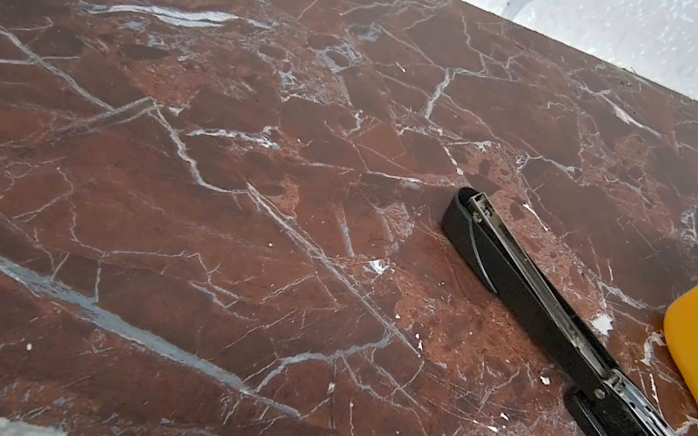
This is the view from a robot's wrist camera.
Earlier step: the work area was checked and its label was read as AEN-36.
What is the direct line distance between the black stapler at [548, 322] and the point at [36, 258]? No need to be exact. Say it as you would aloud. Twenty-seven centimetres.
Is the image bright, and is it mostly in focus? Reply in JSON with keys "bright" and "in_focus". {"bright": true, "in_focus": true}
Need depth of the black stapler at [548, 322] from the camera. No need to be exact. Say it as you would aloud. Twenty-five centimetres.
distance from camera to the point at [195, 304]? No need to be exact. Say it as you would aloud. Twenty-two centimetres.
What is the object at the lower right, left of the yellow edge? a black stapler
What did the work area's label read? The work area's label read AEN-36.
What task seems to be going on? possibly handling a stapler
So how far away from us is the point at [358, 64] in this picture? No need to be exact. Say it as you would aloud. Thirty-eight centimetres.
